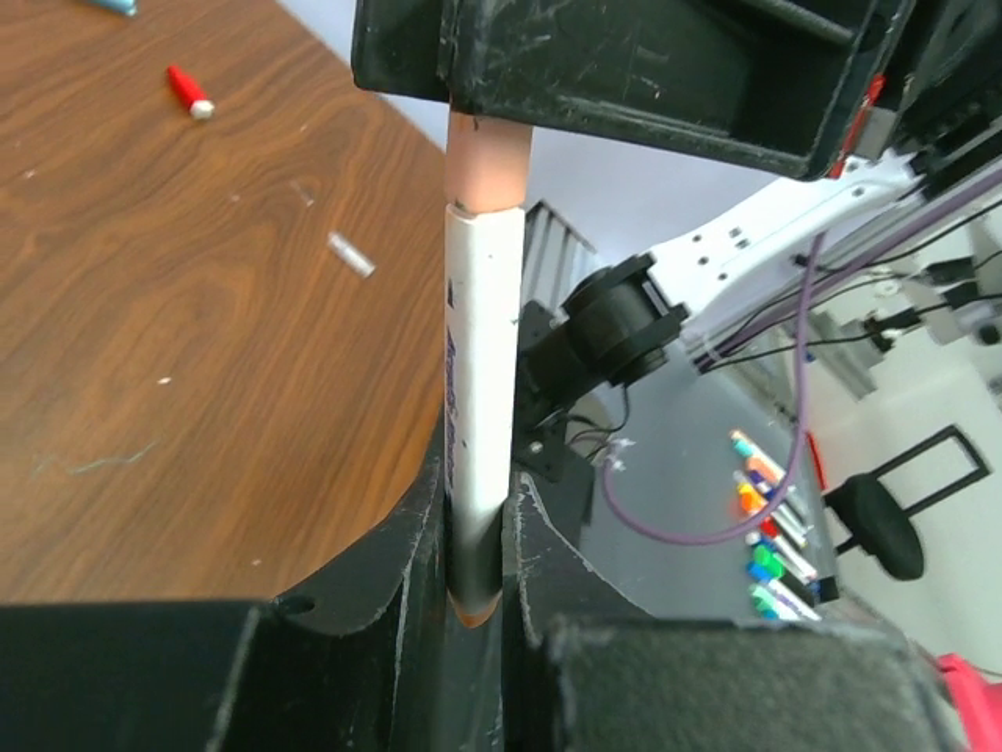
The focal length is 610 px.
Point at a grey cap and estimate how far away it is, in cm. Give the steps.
Location: (351, 256)
Opposite edges: (329, 236), (370, 273)
Size in the image = sqrt((370 - 329)^2 + (273 - 236)^2) = 55 px
Physical size ≈ 4.2 cm
Distance = focal length * physical size / size in the image = 610 * 4.2 / 55 = 46.6 cm
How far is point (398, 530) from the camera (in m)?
0.103
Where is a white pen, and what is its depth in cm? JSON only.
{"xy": [476, 361], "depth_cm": 10.7}
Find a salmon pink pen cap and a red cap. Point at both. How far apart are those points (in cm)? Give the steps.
Salmon pink pen cap: pixel (489, 155), depth ≈ 8.6 cm
Red cap: pixel (188, 91), depth ≈ 43.6 cm
Gap across the image ≈ 29.0 cm
Depth gap = 43.6 - 8.6 = 35.0 cm
Straight-line distance = sqrt(gap across the image^2 + depth gap^2) = sqrt(29.0^2 + 35.0^2) = 45.5 cm
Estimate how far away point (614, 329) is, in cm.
45.9
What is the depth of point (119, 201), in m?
0.366
